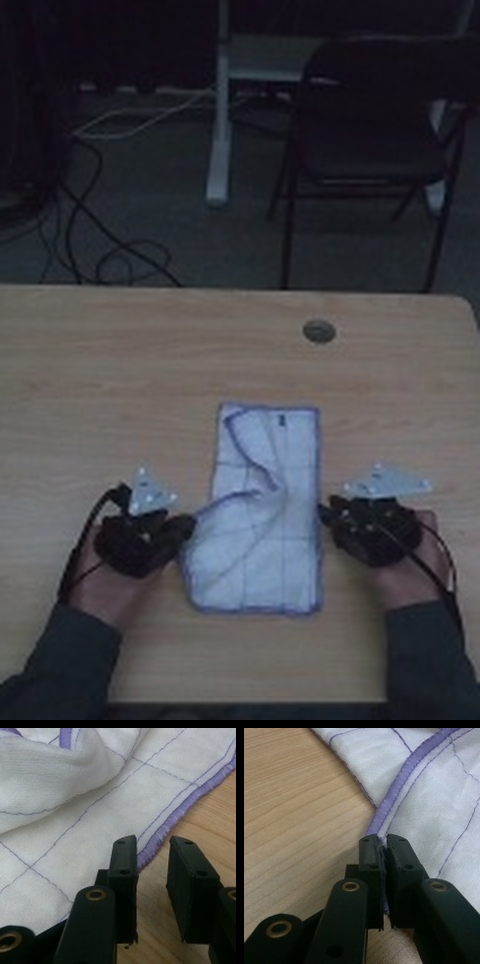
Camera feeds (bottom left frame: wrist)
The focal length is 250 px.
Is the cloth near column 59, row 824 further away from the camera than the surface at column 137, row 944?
yes
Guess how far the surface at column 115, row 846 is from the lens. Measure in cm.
9.2 cm or so.
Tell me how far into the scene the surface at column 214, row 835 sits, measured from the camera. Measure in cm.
Depth: 13.3 cm.
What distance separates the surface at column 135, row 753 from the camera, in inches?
Around 6.6 in.
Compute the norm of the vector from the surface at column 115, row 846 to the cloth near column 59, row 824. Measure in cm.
About 6.0 cm, straight-line.
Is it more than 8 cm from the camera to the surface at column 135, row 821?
yes
